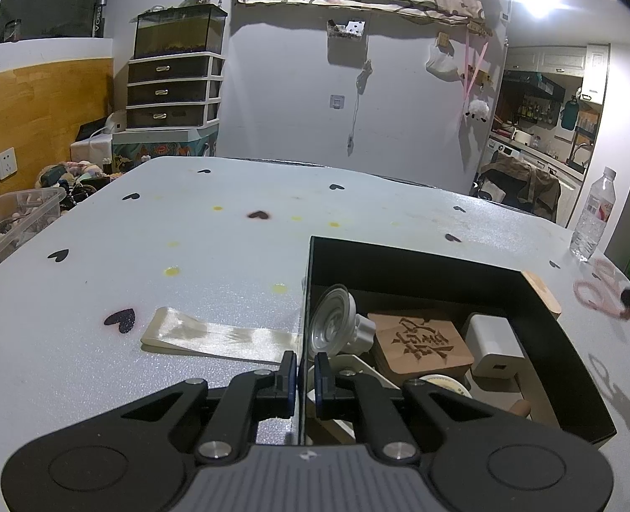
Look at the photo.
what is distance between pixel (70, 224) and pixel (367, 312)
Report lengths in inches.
Roughly 15.8 inches.
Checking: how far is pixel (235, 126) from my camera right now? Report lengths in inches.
Roughly 46.5 inches.
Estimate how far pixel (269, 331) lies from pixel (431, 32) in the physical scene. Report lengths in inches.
Roughly 50.5 inches.
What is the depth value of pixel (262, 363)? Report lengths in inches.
Roughly 8.1 inches.
